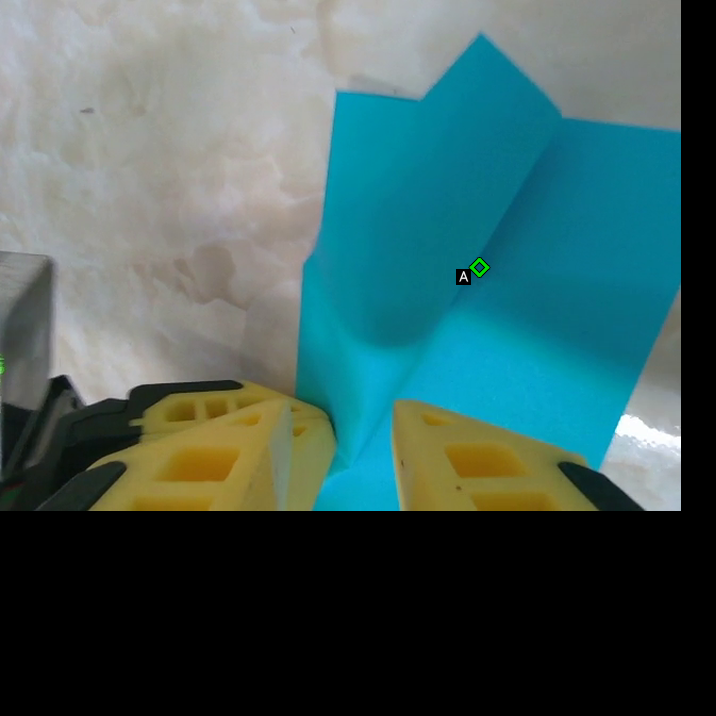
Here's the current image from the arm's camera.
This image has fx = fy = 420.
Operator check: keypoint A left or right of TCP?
right
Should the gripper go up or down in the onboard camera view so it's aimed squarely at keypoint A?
up
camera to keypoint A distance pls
111 millimetres
